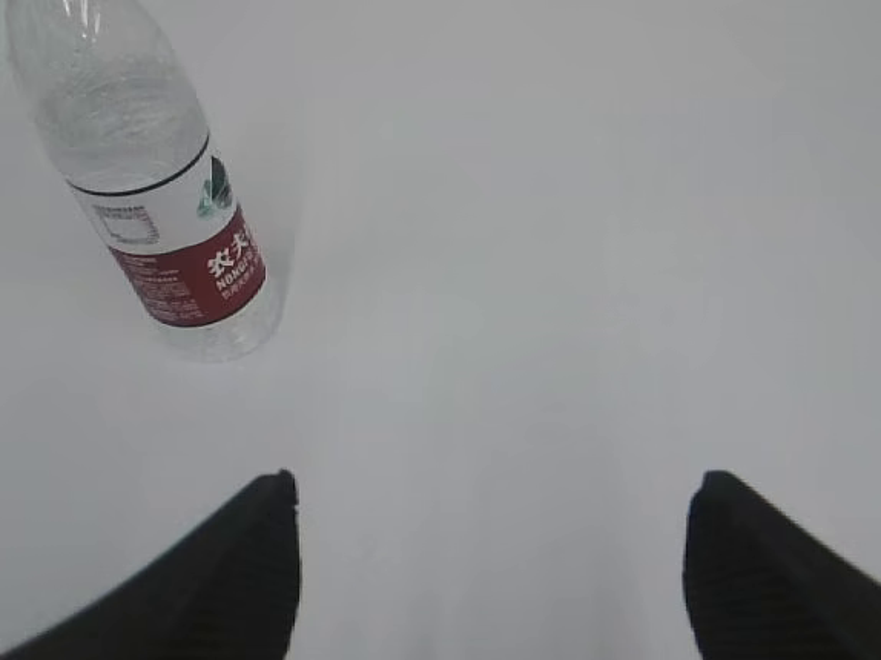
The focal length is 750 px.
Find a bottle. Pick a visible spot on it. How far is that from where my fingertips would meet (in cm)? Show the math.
Where the fingertips would meet: at (487, 498), depth ~ 12.1 cm
Bottle: at (111, 99), depth ~ 28.1 cm
Ahead = object depth - fingertip depth = 28.1 - 12.1 = 16.0 cm
Right of the fingertips ~ -14.1 cm
Down from the fingertips ~ -11.5 cm
Distance = sqrt(ahead**2 + right**2 + down**2) = sqrt(16.0**2 + (-14.1)**2 + (-11.5)**2) = 24.2 cm
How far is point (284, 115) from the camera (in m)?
0.516
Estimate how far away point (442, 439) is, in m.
0.373
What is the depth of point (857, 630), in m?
0.075
